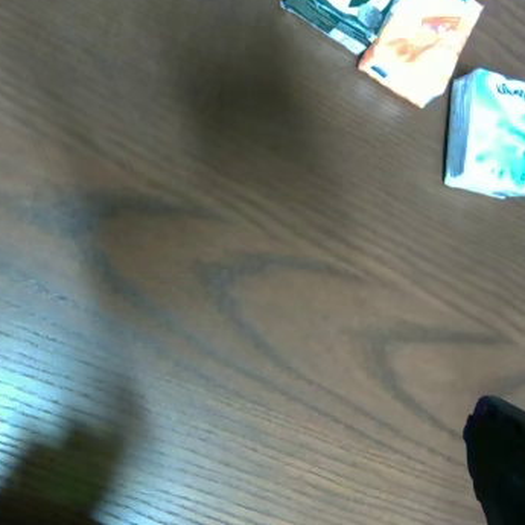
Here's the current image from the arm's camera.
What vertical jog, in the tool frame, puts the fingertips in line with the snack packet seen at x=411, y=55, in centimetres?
The TCP, moving up or down in the gripper's frame to center on the snack packet seen at x=411, y=55, needs to go 4.8 centimetres up.
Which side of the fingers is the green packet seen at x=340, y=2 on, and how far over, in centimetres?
Lining my fingers up with the green packet seen at x=340, y=2 takes a sideways move of 6.9 centimetres right.
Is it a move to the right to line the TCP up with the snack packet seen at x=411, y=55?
Yes.
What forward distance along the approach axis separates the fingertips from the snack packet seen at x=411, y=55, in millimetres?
Ignoring sideways offset, the snack packet seen at x=411, y=55 is ahead of the fingertips along the approach axis by 253 millimetres.
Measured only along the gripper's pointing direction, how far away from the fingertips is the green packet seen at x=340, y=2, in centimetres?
The axial distance from the jaws to the green packet seen at x=340, y=2 is 25.5 centimetres.
